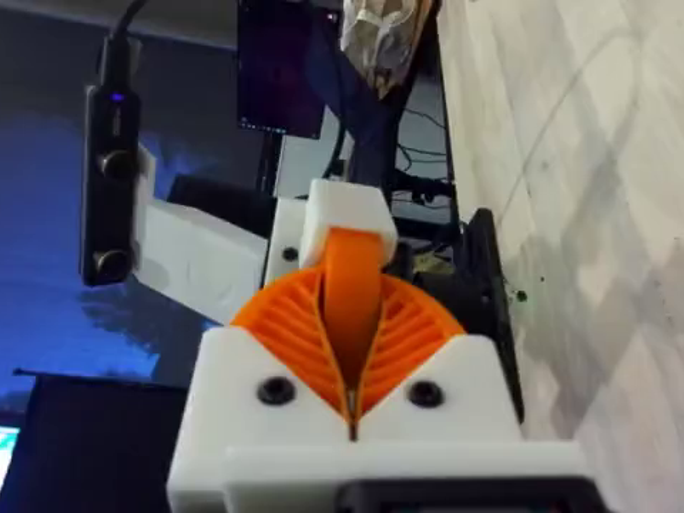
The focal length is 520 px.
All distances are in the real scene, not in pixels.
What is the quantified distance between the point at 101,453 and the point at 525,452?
188.4 cm

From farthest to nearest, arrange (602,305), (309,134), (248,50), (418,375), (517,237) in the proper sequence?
(309,134)
(248,50)
(517,237)
(602,305)
(418,375)

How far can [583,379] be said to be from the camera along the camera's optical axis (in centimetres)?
31.2

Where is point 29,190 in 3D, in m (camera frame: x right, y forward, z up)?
(-1.408, 2.330, 0.299)

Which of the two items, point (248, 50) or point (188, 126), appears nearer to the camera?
point (248, 50)

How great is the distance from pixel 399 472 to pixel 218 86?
288.8 cm

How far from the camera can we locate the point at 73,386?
5.811 feet

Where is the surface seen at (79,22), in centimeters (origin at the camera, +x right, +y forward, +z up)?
(-136.6, 267.6, 122.0)

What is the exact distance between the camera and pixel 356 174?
3.672 feet

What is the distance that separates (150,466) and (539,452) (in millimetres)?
1858

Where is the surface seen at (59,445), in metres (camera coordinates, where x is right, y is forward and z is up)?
(-0.913, 1.682, -0.610)

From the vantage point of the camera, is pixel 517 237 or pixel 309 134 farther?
pixel 309 134

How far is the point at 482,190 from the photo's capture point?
1.673ft

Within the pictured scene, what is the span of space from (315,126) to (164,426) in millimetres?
1267

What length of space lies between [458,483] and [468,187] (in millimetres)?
475

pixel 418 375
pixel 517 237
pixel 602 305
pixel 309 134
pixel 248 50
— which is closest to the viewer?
pixel 418 375

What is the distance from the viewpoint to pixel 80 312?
2198 millimetres

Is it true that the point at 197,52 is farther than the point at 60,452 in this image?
Yes

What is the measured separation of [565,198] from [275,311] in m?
0.27

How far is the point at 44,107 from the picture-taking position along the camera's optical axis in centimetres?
248.2

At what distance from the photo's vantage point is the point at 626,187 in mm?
299

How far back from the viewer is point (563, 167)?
368 mm

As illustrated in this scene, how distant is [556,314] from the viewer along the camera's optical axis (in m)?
0.35
